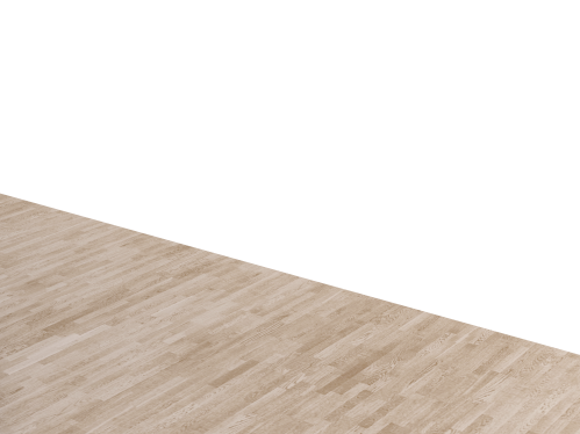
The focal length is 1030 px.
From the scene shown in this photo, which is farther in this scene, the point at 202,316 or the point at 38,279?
the point at 38,279

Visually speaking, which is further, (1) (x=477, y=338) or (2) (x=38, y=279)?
(2) (x=38, y=279)

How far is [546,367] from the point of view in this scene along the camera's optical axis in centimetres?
294

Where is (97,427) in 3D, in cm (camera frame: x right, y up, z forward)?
(-49, -53, 256)

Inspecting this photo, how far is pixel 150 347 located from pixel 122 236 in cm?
100

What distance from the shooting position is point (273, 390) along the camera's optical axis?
2.77 meters

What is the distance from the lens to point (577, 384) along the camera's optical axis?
2849mm

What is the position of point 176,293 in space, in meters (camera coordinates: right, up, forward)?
(-0.38, -0.25, 3.40)

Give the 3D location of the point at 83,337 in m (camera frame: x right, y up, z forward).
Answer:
(-0.63, -0.36, 3.07)

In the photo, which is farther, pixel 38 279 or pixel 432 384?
pixel 38 279

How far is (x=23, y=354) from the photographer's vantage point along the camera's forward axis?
2.94m

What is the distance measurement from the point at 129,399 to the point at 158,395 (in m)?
0.08

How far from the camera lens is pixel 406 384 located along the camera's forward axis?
9.27ft

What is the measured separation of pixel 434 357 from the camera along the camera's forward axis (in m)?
2.98

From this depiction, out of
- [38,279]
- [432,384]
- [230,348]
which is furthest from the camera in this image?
[38,279]

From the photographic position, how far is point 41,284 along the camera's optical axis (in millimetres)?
3451

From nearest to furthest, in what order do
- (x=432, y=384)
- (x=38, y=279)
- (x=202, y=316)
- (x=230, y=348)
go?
1. (x=432, y=384)
2. (x=230, y=348)
3. (x=202, y=316)
4. (x=38, y=279)

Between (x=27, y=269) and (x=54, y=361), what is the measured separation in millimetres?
754

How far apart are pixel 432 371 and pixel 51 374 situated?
1065 mm

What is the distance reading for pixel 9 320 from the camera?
317 centimetres

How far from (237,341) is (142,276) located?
2.03 ft

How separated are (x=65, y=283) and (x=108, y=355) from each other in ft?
1.95

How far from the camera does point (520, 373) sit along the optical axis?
9.54ft
